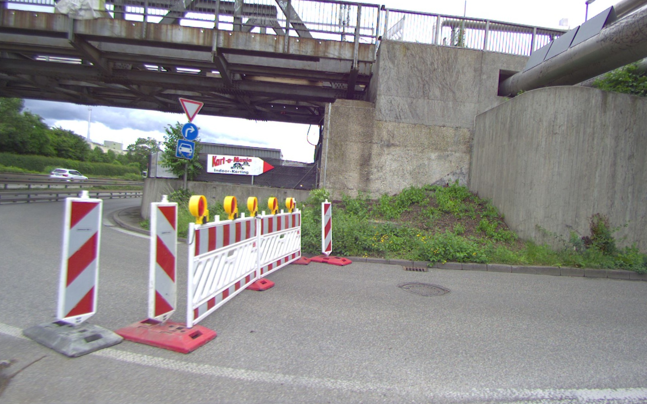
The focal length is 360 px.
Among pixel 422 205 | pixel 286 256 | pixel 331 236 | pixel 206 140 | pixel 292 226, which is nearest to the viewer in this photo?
pixel 286 256

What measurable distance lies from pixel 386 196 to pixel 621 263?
19.6 feet

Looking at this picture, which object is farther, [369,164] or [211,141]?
[211,141]

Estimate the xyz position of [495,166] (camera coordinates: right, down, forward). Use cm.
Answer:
(525, -105, 1081)

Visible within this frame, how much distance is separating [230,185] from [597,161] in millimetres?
11006

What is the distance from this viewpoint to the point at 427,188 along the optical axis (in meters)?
11.7

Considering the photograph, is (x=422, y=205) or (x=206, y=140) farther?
(x=206, y=140)

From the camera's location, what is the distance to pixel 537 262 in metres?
7.51

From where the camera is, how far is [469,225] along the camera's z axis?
9800 millimetres

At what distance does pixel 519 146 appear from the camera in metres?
9.67

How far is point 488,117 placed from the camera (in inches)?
455

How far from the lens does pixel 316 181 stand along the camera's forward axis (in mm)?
15748

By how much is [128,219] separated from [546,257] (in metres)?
13.5

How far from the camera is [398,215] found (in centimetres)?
1038

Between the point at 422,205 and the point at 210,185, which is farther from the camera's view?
the point at 210,185

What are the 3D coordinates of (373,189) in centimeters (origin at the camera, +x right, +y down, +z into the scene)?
(178, -42, 1284)

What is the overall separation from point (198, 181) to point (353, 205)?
5921mm

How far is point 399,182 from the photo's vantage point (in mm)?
12826

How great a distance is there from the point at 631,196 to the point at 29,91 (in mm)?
27843

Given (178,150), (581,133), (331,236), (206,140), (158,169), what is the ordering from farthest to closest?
(206,140) → (158,169) → (178,150) → (581,133) → (331,236)

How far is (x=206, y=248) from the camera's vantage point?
3.90 meters

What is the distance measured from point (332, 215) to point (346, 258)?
2.19 m

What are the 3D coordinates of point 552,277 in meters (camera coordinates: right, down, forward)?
(4.46, 1.41, 6.91)
